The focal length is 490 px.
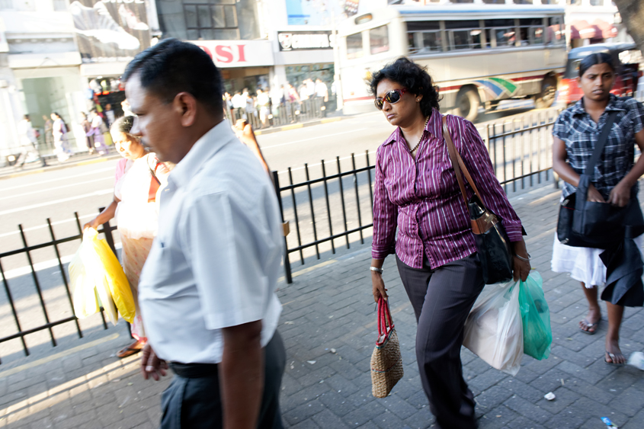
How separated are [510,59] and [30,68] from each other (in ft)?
62.8

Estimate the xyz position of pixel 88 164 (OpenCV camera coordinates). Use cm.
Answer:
(-843, -181, 1753)

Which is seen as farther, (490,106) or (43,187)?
(490,106)

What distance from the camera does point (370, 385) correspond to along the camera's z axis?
308 centimetres

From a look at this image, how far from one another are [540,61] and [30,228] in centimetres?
1794

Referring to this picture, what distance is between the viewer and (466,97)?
55.9ft

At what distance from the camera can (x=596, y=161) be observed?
2889mm

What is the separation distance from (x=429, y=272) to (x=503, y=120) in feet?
49.0

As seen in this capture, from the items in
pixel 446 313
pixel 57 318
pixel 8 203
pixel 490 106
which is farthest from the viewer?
pixel 490 106

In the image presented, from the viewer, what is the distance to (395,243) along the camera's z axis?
261 centimetres

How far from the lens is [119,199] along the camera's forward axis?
3.60 metres

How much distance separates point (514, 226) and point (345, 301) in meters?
2.30

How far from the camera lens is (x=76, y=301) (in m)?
3.41

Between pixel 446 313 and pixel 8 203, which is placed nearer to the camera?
pixel 446 313

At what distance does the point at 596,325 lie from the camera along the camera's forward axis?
3.39 m

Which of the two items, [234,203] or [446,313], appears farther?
[446,313]

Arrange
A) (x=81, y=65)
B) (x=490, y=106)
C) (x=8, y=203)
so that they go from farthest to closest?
(x=81, y=65) → (x=490, y=106) → (x=8, y=203)

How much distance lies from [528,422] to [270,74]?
27647mm

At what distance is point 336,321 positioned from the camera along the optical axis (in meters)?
4.01

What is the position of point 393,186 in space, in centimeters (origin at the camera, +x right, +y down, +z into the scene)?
(36, -14, 241)

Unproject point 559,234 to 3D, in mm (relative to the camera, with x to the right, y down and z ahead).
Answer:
(1540, 128, 3150)

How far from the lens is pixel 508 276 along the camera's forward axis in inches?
86.6

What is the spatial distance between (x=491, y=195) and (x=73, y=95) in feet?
76.6
